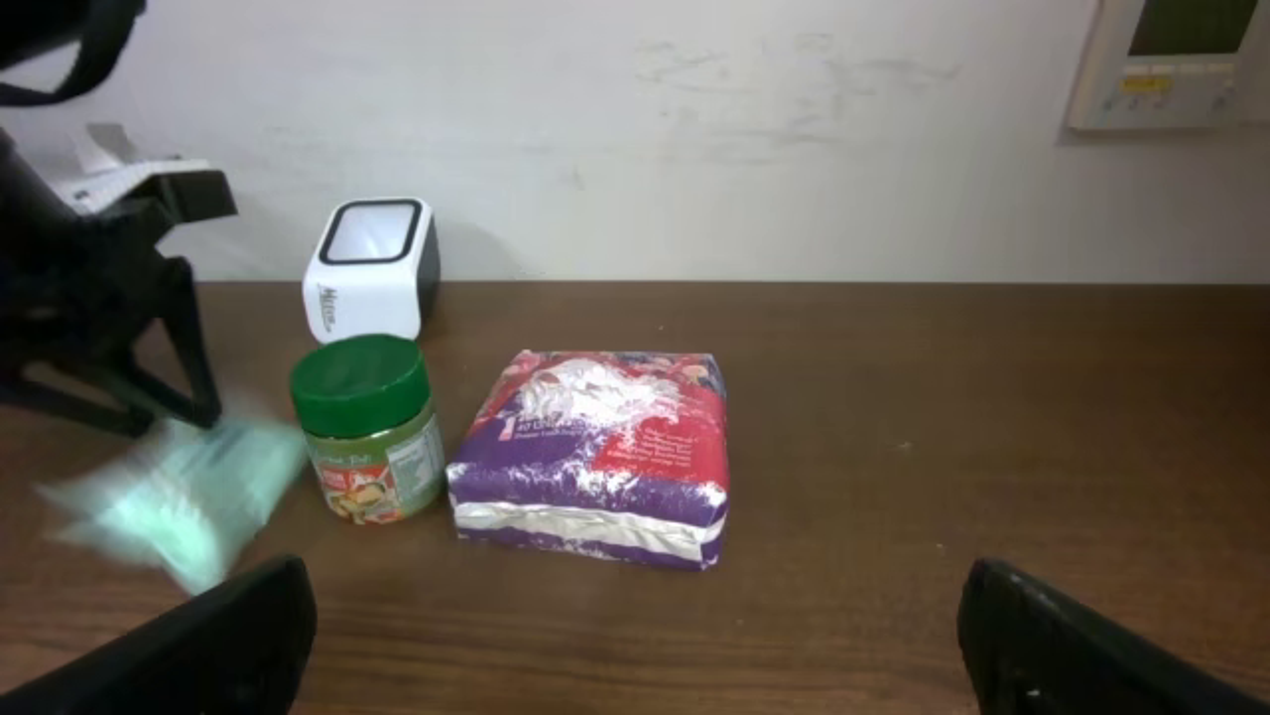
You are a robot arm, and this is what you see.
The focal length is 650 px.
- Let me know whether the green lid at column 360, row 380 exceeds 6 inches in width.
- No
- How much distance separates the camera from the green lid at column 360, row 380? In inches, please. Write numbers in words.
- Twelve inches
